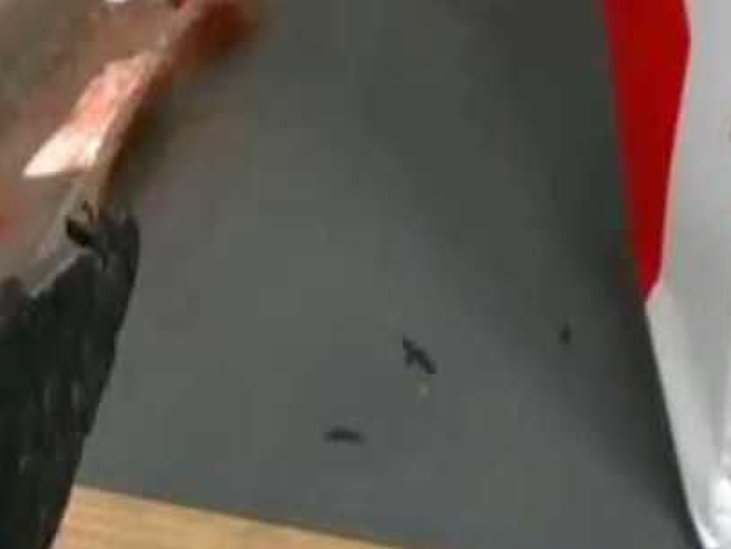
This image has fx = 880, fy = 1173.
Please tell me the depth of point (244, 322) as seen from the camera.
(1) 42 inches
(2) 10 inches
(3) 86 inches
(4) 21 inches

2

How far back from the lens is point (553, 409)?
(1) 9 inches
(2) 5 inches
(3) 15 inches
(4) 27 inches

1

How much extra distance from the camera does point (260, 192) have compared with point (695, 510)?
(1) 3 inches
(2) 4 inches

2

Is it point (598, 401) or point (441, 165) that's farther from the camera?
(1) point (441, 165)
(2) point (598, 401)

1

Please report the distance between the lens and point (450, 483).
(1) 9 inches
(2) 13 inches

1

Please estimate how far point (695, 510) lies from point (260, 192).
(1) 3 inches
(2) 12 inches
(3) 6 inches

3

